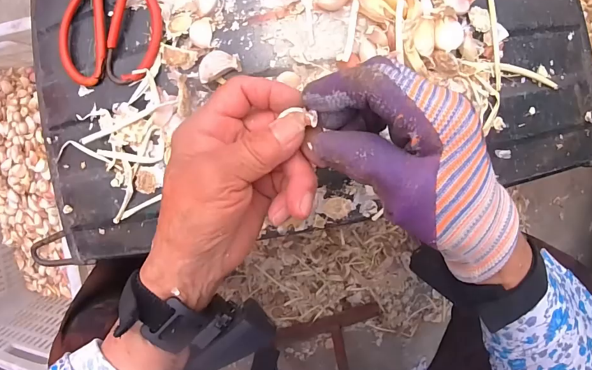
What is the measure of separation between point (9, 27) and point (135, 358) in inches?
17.19

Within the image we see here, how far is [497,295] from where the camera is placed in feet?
0.68

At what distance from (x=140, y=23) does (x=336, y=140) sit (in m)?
0.21

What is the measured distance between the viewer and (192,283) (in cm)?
22.0

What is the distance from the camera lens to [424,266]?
26.8cm

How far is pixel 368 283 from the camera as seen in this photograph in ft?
2.40

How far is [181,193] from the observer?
7.83 inches

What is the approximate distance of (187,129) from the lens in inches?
8.48

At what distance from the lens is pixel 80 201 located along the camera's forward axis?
317mm

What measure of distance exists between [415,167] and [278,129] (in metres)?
0.08

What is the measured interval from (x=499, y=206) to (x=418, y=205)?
52mm

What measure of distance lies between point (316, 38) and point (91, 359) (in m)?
0.29

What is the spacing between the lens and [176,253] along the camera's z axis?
0.21 meters

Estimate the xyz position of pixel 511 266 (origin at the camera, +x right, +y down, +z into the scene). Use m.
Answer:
(0.123, 0.049, 0.198)

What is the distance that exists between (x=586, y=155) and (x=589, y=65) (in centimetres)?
9.0

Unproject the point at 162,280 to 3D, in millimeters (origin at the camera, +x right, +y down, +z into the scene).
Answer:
(-76, 56, 213)

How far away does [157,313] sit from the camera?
21.4 centimetres

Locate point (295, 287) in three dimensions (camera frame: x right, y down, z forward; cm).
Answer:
(0.1, 19.3, 71.8)
